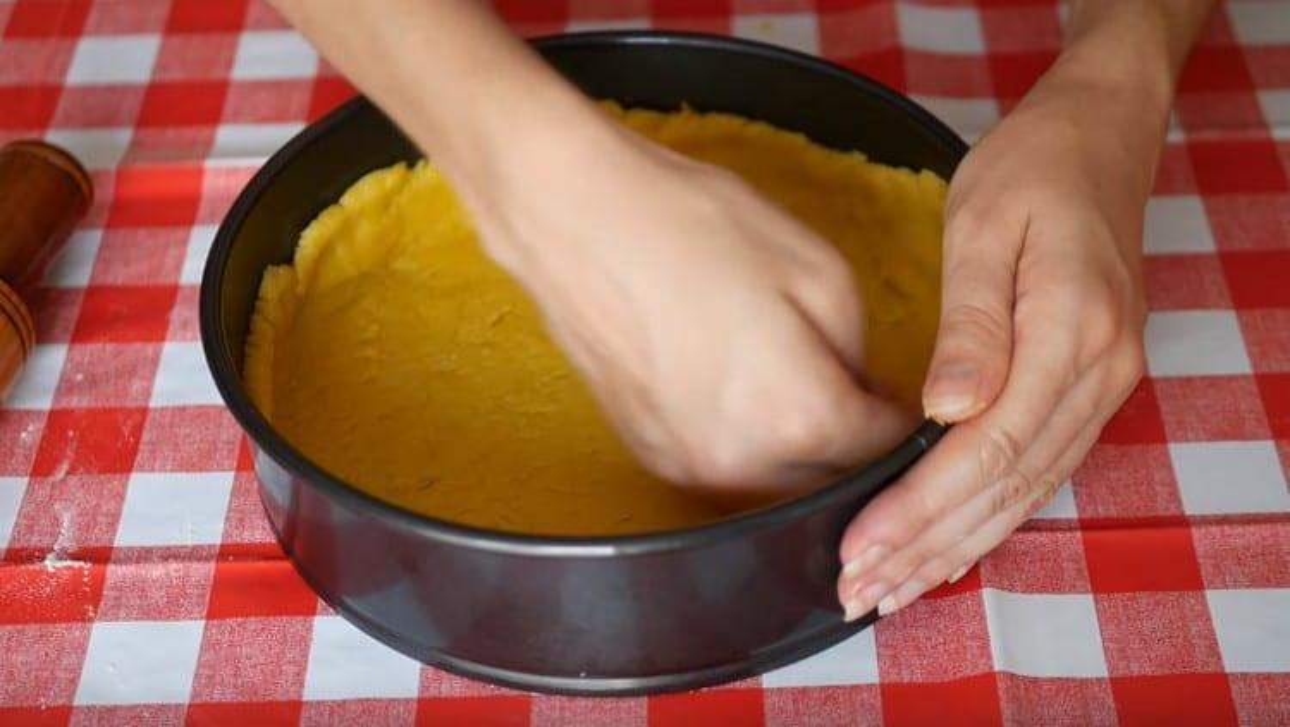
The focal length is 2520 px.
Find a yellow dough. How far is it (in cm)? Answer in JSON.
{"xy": [484, 349], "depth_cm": 82.2}
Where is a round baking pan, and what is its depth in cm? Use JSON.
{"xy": [568, 580], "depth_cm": 68.6}
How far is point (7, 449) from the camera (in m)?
0.81
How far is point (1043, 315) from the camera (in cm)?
71.4
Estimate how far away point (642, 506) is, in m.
0.76
